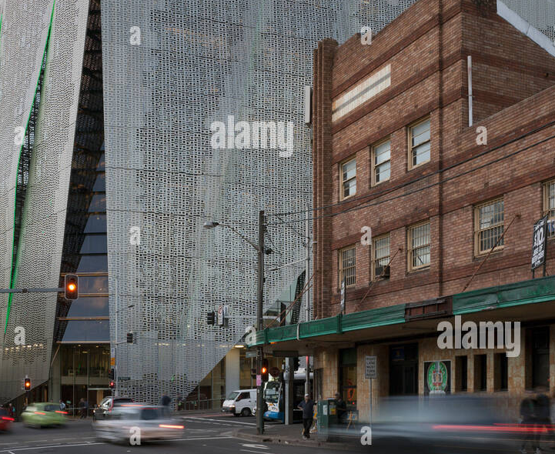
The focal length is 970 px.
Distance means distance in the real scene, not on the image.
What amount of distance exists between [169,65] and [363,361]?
3615 centimetres

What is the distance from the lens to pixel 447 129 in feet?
107

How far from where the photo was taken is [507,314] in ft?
90.8

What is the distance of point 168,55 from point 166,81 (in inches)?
71.9

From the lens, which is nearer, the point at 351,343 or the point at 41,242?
the point at 351,343

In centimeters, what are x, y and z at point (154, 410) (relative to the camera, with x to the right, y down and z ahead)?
(-431, 640, 3428)

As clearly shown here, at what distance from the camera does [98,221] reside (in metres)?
76.6

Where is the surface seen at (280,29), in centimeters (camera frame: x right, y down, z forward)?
(24, -1487, 7263)

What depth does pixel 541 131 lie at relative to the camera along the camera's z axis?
93.1 feet

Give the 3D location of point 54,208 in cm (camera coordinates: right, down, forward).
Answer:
(-1694, -137, 7343)

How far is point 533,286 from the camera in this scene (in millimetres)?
24359

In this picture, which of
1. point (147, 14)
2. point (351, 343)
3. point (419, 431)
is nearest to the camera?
point (419, 431)

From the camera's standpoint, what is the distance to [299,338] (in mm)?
37833

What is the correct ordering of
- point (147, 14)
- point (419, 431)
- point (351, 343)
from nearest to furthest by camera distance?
point (419, 431), point (351, 343), point (147, 14)

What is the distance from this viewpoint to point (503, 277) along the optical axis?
29.7 meters

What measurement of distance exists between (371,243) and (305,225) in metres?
36.7

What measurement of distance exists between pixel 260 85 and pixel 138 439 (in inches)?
1683

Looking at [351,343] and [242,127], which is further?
[242,127]

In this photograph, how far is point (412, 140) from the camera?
34.9m

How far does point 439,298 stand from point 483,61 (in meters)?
8.71

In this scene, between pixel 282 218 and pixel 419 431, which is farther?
pixel 282 218

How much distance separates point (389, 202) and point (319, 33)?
133ft

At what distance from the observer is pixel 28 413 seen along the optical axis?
58.3m
